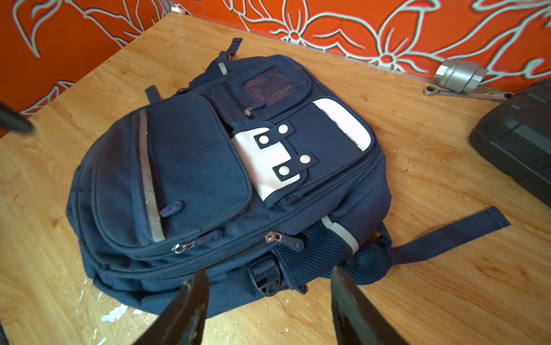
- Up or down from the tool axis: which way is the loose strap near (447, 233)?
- Down.
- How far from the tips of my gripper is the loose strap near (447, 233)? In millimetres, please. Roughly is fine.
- 290 mm.
